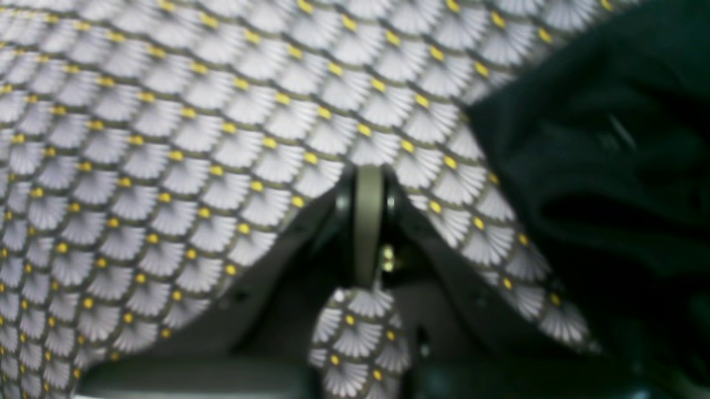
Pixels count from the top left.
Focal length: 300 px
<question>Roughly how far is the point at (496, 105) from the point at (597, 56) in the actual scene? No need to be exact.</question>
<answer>6 cm</answer>
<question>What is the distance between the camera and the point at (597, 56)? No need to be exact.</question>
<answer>16 cm</answer>
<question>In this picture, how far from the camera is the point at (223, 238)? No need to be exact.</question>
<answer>19 cm</answer>
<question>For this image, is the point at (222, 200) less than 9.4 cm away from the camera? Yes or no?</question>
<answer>no</answer>
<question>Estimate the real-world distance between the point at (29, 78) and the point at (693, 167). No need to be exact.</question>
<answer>41 cm</answer>
